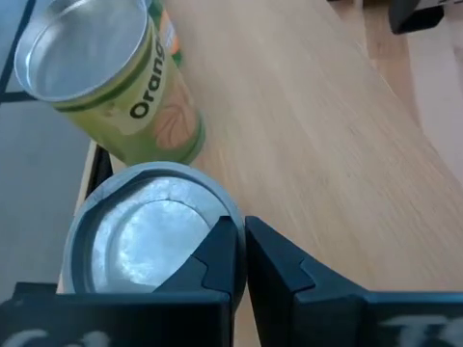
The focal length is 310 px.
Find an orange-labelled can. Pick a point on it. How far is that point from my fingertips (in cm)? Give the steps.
Where the fingertips would meet: pixel (239, 231), depth ≈ 11.0 cm
Orange-labelled can: pixel (107, 87), depth ≈ 13.2 cm
Ahead = object depth − fingertip depth = 13.2 − 11.0 = 2.2 cm
Right of the fingertips ≈ -5.4 cm
Down from the fingertips ≈ -5.7 cm
Straight-line distance = √(ahead² + right² + down²) = √(2.2² + (-5.4)² + (-5.7)²) = 8.2 cm
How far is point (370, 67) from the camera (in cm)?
20.6
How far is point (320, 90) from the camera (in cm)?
20.9
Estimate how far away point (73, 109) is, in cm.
13.9
